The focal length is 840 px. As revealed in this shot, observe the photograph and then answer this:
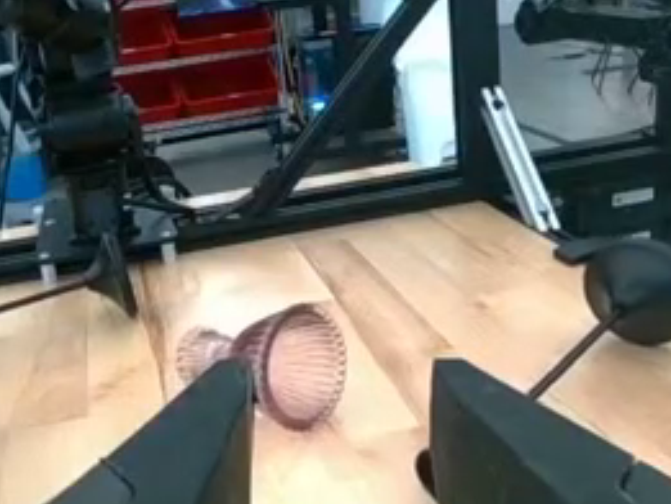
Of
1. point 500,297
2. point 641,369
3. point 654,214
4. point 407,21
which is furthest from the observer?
point 654,214

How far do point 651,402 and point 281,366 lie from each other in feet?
0.651

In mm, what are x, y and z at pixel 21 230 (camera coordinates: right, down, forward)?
(-320, -22, 822)

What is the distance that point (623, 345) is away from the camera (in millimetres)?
518

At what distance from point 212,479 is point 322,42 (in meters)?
4.182

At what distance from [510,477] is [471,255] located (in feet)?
1.986

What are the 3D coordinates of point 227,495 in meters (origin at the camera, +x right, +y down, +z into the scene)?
(-0.011, 0.024, 0.081)

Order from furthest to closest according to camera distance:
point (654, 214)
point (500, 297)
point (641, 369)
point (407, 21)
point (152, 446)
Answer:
1. point (654, 214)
2. point (407, 21)
3. point (500, 297)
4. point (641, 369)
5. point (152, 446)

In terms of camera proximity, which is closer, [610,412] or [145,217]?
[610,412]

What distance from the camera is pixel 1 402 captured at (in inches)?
20.09

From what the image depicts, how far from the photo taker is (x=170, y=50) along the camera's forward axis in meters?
4.292

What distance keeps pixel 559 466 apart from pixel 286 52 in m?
4.288

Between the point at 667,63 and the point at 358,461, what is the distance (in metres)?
0.605

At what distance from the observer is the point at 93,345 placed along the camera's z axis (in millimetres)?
578

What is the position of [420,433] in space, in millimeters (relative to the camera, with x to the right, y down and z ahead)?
(44, 96, 446)

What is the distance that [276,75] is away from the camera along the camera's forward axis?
4379 mm

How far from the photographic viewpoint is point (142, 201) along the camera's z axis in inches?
29.91

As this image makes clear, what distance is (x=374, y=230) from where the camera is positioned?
75.5 centimetres

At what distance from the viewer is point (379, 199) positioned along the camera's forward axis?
0.793 meters

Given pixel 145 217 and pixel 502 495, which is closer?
pixel 502 495

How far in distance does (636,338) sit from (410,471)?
174 mm

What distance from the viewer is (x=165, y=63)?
168.36 inches
